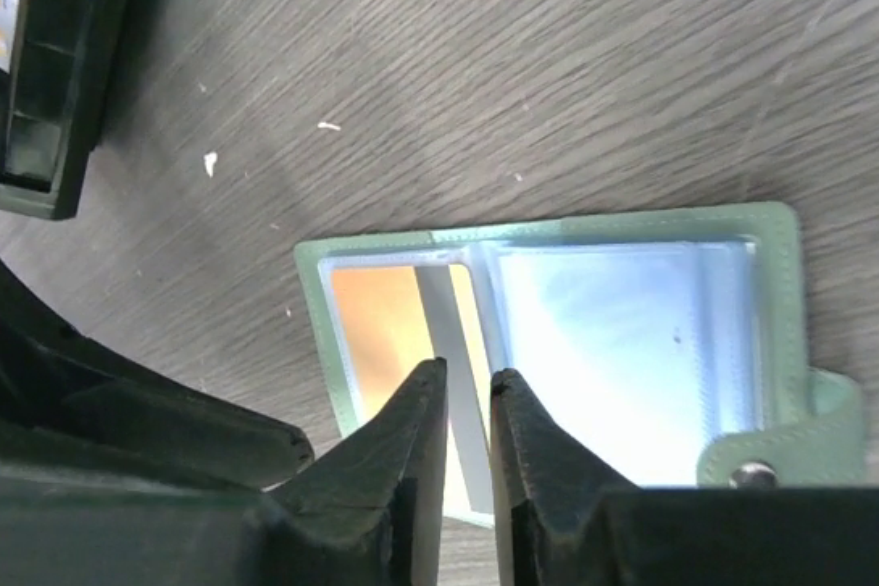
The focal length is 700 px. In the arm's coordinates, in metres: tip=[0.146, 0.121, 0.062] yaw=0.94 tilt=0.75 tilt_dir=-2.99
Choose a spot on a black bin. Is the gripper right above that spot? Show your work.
Black bin: at (49, 96)
Going straight down, the gripper lands at: (580, 301)
Offset right in the picture ~ -0.185 m
Offset up in the picture ~ 0.050 m
Picture right, in the arm's axes = (cos(yaw), sin(yaw)) = (cos(0.94), sin(0.94)) = (0.590, 0.808)
Picture up, in the arm's axes = (-sin(yaw), cos(yaw)) = (-0.808, 0.590)
Move = offset right * picture right + offset up * picture up = -0.185 * (0.590, 0.808) + 0.050 * (-0.808, 0.590) = (-0.150, -0.120) m
Target = tip + move = (0.146, 0.121) + (-0.150, -0.120) = (-0.004, 0.001) m
Length of the move = sqrt((-0.150)**2 + (-0.120)**2) = 0.192 m
Lined up (within 0.02 m)? 0.192 >= 0.02, so no
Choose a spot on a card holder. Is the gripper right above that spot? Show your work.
Card holder: at (613, 339)
Going straight down, the gripper lands at: (580, 301)
Offset right in the picture ~ 0.011 m
Offset up in the picture ~ -0.010 m
Picture right, in the arm's axes = (cos(yaw), sin(yaw)) = (cos(0.94), sin(0.94)) = (0.590, 0.808)
Picture up, in the arm's axes = (-sin(yaw), cos(yaw)) = (-0.808, 0.590)
Move = offset right * picture right + offset up * picture up = 0.011 * (0.590, 0.808) + (-0.010) * (-0.808, 0.590) = (0.015, 0.003) m
Target = tip + move = (0.146, 0.121) + (0.015, 0.003) = (0.161, 0.124) m
Length of the move = sqrt(0.015**2 + 0.003**2) = 0.015 m
Lined up (within 0.02 m)? 0.015 < 0.02, so yes
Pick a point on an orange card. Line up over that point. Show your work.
Orange card: at (378, 328)
Going straight down, the gripper lands at: (580, 301)
Offset right in the picture ~ -0.072 m
Offset up in the picture ~ -0.024 m
Picture right, in the arm's axes = (cos(yaw), sin(yaw)) = (cos(0.94), sin(0.94)) = (0.590, 0.808)
Picture up, in the arm's axes = (-sin(yaw), cos(yaw)) = (-0.808, 0.590)
Move = offset right * picture right + offset up * picture up = -0.072 * (0.590, 0.808) + (-0.024) * (-0.808, 0.590) = (-0.023, -0.072) m
Target = tip + move = (0.146, 0.121) + (-0.023, -0.072) = (0.123, 0.049) m
Length of the move = sqrt((-0.023)**2 + (-0.072)**2) = 0.076 m
Lined up already (within 0.02 m)? 0.076 >= 0.02, so no
